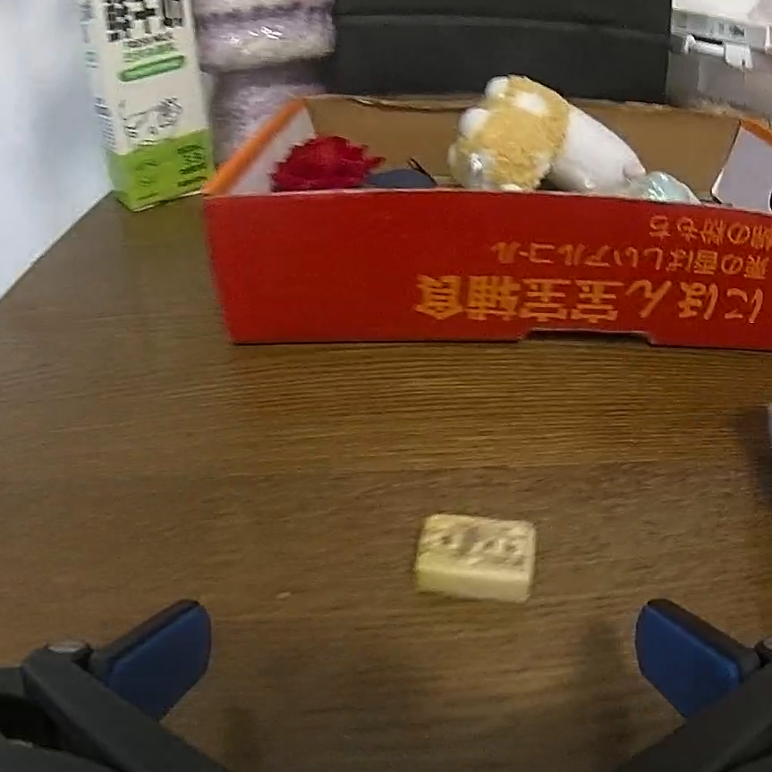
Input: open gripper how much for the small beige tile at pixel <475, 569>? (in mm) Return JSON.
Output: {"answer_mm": 33}
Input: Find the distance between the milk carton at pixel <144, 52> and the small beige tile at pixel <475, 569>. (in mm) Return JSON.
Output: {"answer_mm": 430}
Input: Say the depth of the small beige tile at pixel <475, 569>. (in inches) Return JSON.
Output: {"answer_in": 7.0}
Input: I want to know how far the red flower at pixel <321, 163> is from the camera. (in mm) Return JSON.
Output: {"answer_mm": 320}
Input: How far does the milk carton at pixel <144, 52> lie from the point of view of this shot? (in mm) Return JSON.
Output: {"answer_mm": 386}
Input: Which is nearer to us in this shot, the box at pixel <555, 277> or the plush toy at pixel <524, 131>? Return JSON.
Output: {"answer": "box"}
